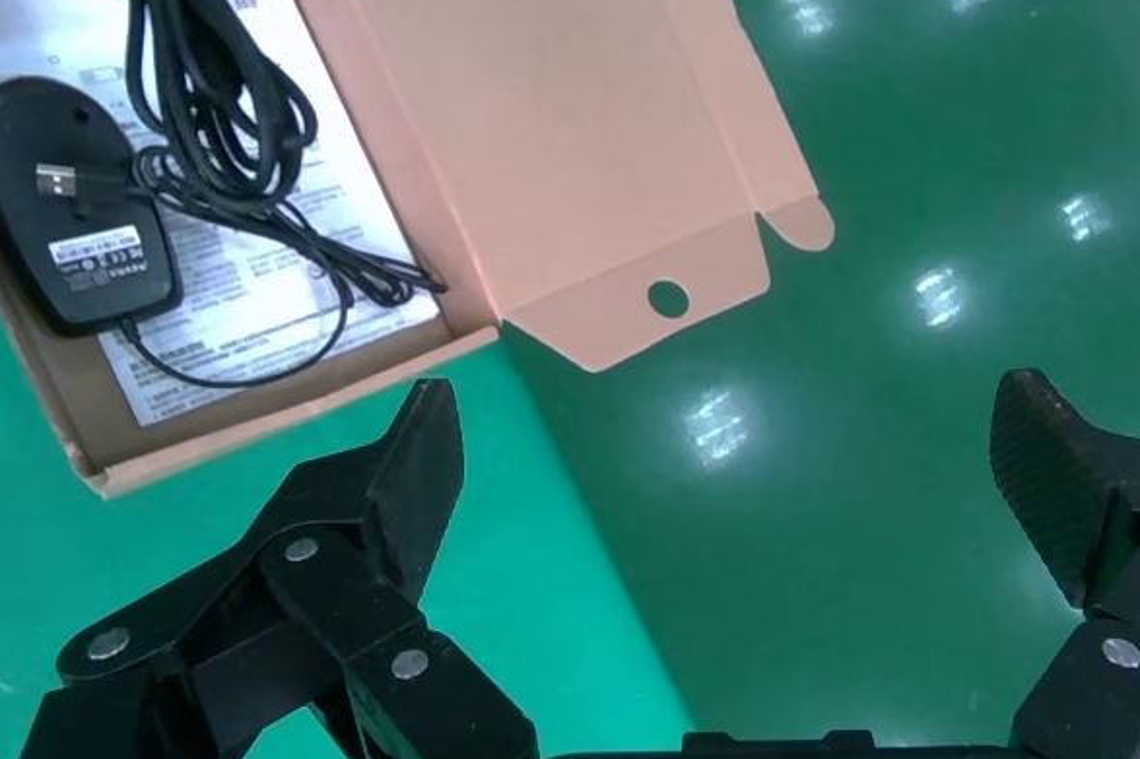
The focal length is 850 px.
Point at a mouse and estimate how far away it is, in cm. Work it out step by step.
Position in the image: (72, 210)
Edges: (14, 78), (120, 322)
Apparent size = √((120 − 14)² + (322 − 78)²) = 266 px
True size ≈ 11.2 cm
Depth = focal length × true size / apparent size = 850 × 11.2 / 266 = 35.8 cm
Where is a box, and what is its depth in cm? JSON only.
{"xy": [542, 94], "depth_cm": 44.0}
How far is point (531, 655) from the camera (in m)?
0.443
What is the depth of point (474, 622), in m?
0.431
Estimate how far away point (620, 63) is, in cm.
46.9
